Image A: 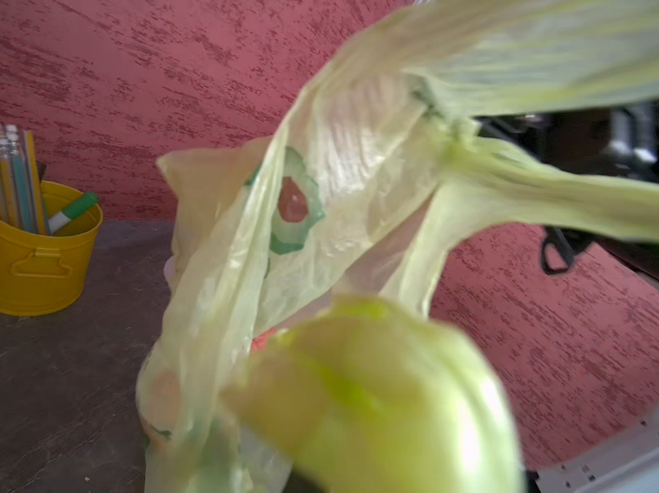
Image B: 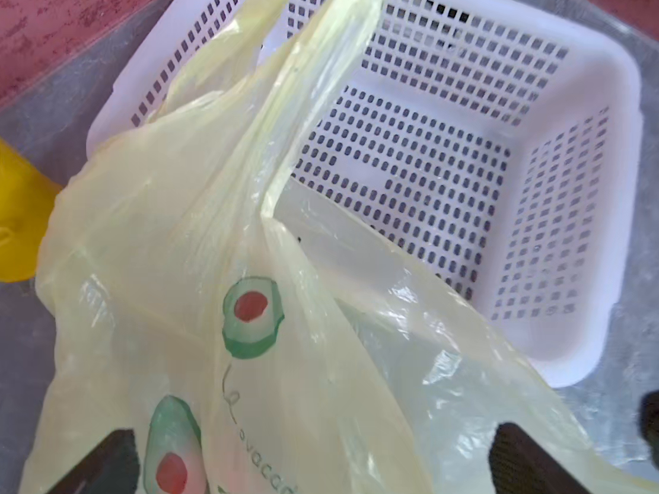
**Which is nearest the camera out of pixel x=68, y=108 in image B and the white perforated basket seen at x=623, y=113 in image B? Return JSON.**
{"result": "white perforated basket seen at x=623, y=113 in image B"}

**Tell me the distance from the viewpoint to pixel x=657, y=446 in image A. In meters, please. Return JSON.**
{"result_m": 0.309}

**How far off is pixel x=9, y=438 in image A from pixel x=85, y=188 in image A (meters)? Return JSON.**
{"result_m": 0.339}

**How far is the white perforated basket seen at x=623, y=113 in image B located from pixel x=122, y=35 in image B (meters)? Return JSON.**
{"result_m": 0.475}

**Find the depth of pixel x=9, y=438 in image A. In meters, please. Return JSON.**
{"result_m": 0.247}

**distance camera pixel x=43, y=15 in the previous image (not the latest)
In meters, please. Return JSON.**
{"result_m": 0.303}

